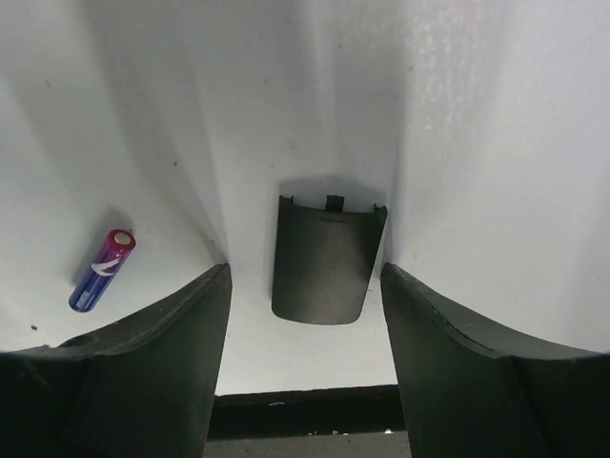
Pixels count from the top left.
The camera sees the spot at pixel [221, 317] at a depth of 13.3 cm.
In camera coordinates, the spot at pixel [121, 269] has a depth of 15.1 cm.
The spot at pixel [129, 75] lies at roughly 11.1 cm from the camera.
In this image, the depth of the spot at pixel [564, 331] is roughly 17.8 cm.
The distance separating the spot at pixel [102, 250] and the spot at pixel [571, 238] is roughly 18.3 cm.
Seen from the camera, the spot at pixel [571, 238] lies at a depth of 14.9 cm.
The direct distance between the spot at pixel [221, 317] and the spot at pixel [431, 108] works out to 10.1 cm.
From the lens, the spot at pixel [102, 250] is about 13.7 cm away.
